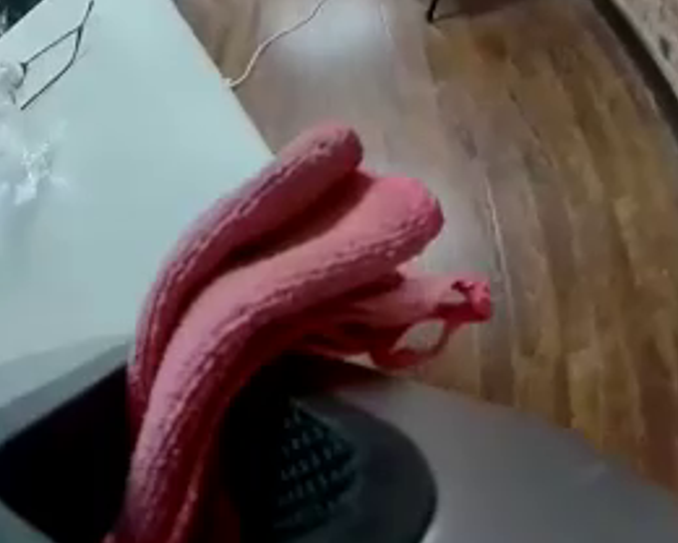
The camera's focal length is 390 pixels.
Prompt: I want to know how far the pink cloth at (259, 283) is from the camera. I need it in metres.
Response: Looks like 0.086 metres.

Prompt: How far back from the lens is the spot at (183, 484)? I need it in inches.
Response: Its depth is about 3.4 inches.

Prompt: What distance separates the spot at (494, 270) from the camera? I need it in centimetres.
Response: It's about 90.9 centimetres away.

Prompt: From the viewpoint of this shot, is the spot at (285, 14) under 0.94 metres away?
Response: no

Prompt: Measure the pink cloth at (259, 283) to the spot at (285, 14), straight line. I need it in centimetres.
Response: Somewhere around 167.4 centimetres.

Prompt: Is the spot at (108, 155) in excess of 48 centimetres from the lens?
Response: no

